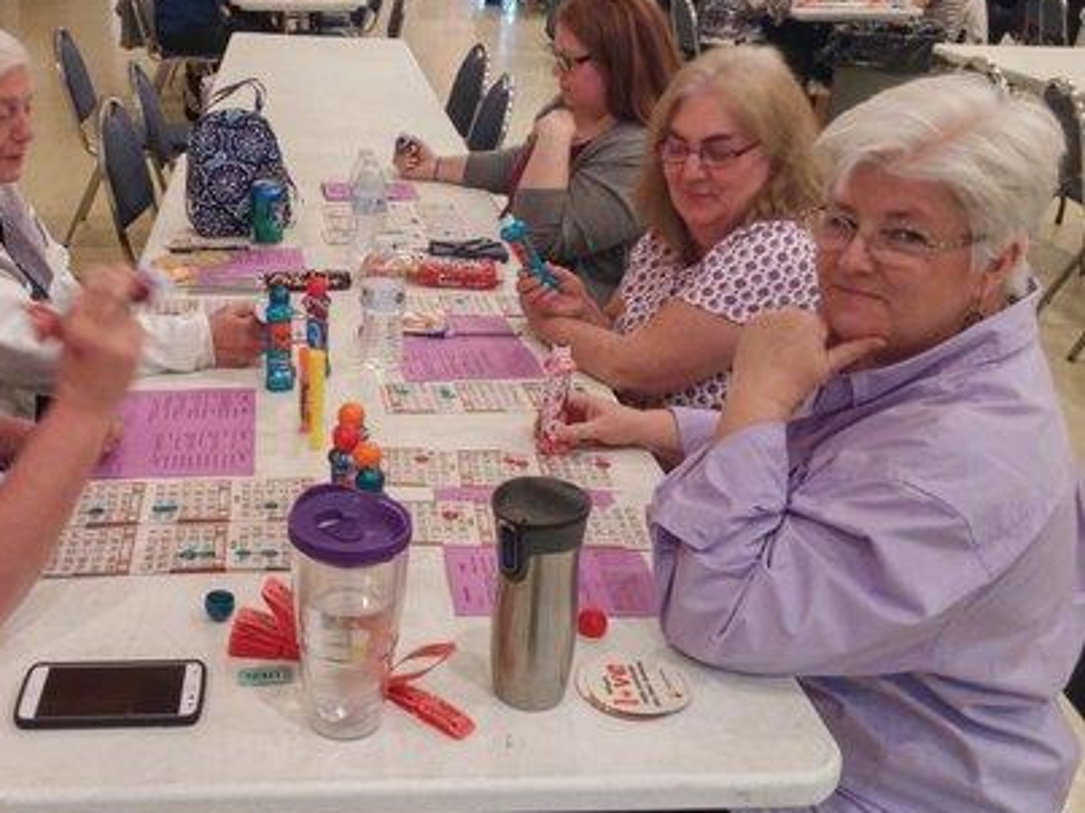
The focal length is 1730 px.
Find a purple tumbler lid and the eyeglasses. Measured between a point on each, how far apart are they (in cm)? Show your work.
Purple tumbler lid: at (348, 526), depth: about 139.4 cm
Eyeglasses: at (881, 238), depth: about 152.4 cm
Offset in the image plane: about 52.9 cm
Depth offset = 152.4 - 139.4 = 13.0 cm
Straight-line distance = sqrt(offset in the image plane^2 + depth offset^2) = sqrt(52.9^2 + 13.0^2) = 54.5 cm
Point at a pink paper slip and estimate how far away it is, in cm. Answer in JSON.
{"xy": [593, 585], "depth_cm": 163.9}
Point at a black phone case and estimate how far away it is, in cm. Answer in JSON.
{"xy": [111, 722], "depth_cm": 142.9}
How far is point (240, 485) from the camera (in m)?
1.81
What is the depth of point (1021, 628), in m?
1.46
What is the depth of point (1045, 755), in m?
1.50
